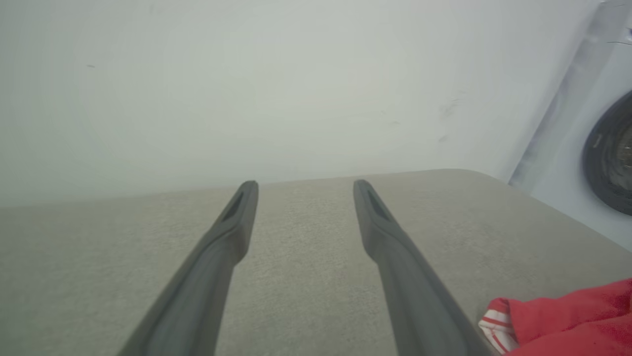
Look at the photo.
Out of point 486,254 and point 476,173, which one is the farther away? Point 476,173
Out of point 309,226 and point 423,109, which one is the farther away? Point 423,109
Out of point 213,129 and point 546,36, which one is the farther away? Point 546,36
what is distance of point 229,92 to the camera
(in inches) 18.9 inches
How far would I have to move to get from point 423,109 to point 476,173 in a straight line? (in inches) 8.8 inches
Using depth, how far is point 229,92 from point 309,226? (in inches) 12.7 inches
